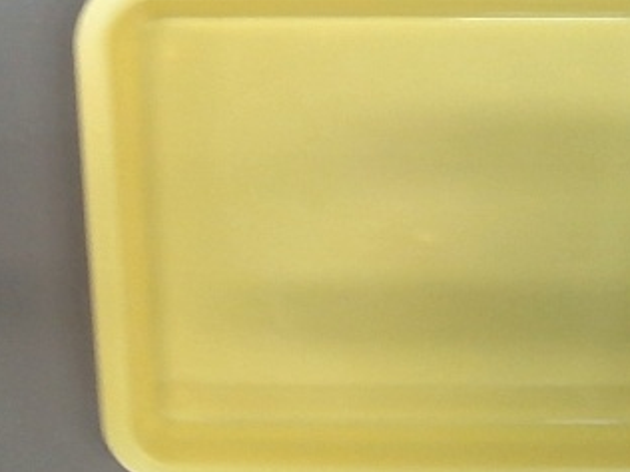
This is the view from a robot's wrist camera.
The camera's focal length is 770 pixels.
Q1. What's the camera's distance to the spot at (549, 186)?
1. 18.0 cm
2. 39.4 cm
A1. 2

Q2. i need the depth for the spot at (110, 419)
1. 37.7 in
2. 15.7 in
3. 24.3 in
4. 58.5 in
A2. 2

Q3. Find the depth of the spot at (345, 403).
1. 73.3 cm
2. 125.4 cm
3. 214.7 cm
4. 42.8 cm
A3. 4

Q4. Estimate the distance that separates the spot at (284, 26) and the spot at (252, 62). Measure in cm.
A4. 2.3 cm

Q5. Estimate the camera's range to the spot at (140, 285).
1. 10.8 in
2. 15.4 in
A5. 2

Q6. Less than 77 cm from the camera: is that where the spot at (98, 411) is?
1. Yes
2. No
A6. 1

